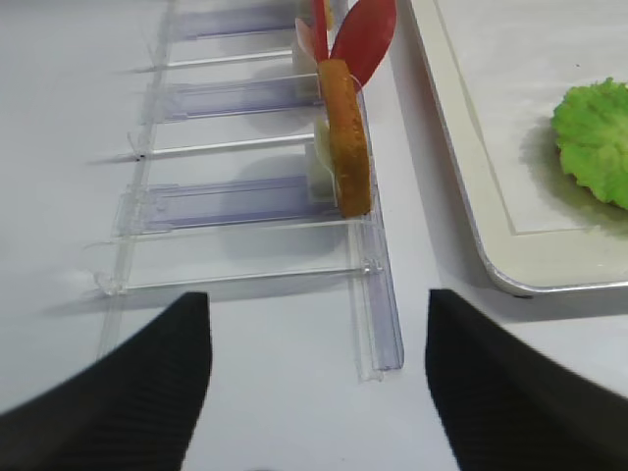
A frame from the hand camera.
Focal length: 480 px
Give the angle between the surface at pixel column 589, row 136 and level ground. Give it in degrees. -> about 4°
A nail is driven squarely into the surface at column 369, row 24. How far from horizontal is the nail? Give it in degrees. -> about 48°
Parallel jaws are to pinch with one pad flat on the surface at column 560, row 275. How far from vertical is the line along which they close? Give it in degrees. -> about 1°
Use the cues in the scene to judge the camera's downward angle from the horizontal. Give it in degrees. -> about 58°
